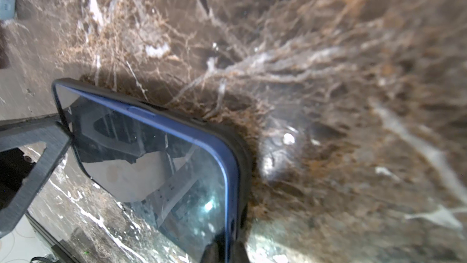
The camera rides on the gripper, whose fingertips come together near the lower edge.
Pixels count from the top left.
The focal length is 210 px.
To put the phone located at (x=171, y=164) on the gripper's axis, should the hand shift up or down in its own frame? Up
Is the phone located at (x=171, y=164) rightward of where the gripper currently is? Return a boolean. False
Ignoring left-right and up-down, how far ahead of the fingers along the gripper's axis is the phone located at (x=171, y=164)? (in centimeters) 1.7 centimeters
